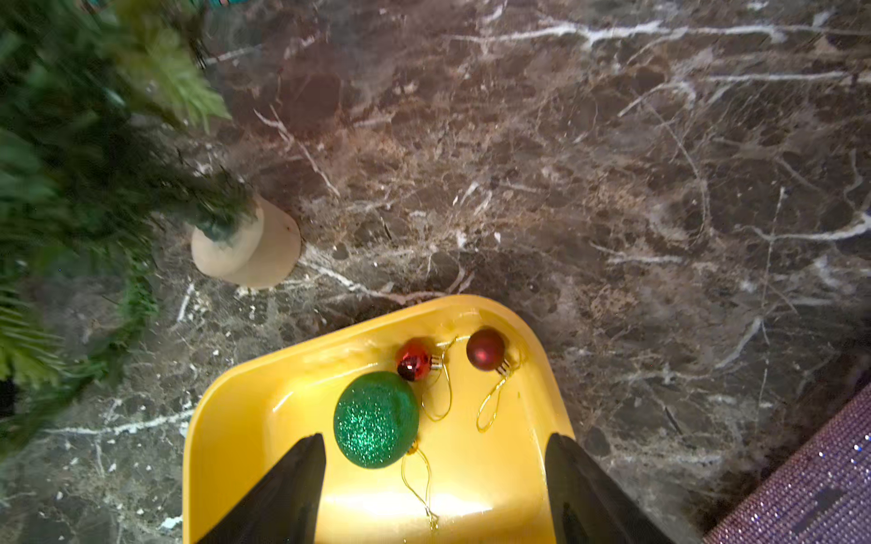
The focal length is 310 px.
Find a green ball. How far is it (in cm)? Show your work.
Pixel: (376, 420)
Opposite edges: (334, 419), (418, 419)
Size in the image = 418 − 334 = 84 px
Physical size ≈ 5.5 cm
Depth = focal length × physical size / size in the image = 310 × 5.5 / 84 = 20.3 cm
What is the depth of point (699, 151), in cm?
23.4
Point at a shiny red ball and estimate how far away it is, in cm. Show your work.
Pixel: (485, 348)
Opposite edges: (466, 349), (505, 349)
Size in the image = 505 − 466 = 39 px
Physical size ≈ 2.6 cm
Depth = focal length × physical size / size in the image = 310 × 2.6 / 39 = 20.7 cm
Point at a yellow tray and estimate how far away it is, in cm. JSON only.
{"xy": [267, 405], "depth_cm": 25.5}
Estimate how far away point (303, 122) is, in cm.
33.9
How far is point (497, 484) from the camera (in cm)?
20.9
